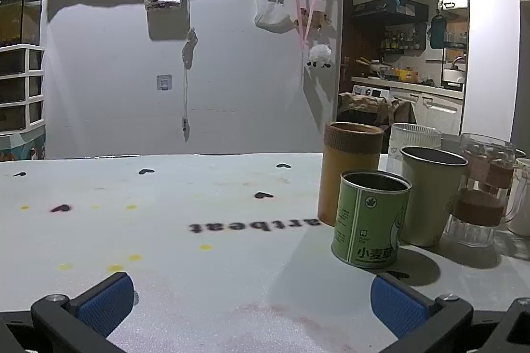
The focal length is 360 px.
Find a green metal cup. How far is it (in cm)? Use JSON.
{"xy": [372, 198], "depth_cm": 31.1}
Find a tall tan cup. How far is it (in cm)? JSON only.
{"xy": [350, 146], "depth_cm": 38.5}
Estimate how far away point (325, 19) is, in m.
1.222
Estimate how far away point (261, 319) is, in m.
0.260
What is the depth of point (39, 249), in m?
0.330
